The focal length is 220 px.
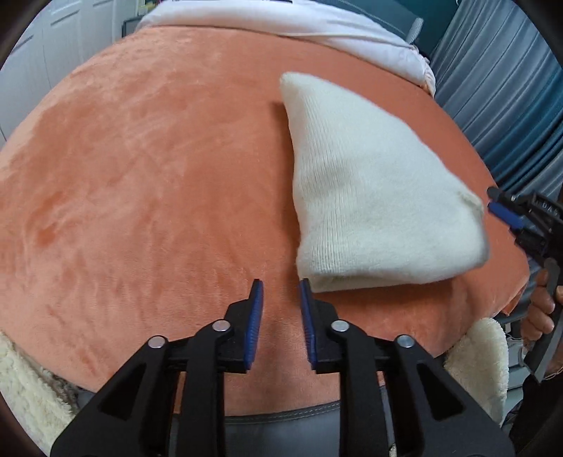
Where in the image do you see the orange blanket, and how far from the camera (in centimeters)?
(158, 175), 18.7 centimeters

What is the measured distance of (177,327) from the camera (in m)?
0.133

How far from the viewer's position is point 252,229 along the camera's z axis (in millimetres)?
189

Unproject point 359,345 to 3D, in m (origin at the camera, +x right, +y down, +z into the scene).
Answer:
(0.029, 0.043, 0.068)

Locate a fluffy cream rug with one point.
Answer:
(485, 351)

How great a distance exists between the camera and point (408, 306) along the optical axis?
198mm

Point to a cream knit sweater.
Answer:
(380, 196)

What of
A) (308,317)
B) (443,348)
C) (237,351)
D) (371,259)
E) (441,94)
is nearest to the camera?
(237,351)

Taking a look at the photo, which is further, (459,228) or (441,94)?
(441,94)

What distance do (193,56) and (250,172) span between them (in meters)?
0.406

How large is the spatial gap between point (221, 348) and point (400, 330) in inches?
7.60

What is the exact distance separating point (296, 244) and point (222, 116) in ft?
0.650

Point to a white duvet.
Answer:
[281, 21]

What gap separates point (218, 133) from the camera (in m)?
0.237

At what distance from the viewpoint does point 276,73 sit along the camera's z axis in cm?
37.8

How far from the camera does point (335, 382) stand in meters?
0.145

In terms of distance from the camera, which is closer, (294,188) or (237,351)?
(237,351)

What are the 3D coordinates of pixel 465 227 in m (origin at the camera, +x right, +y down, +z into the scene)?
(0.200, -0.001, 0.173)

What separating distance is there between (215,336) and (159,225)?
5.13 inches

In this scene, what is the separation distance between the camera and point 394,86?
27.59 inches

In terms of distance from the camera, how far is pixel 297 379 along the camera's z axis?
0.456 feet
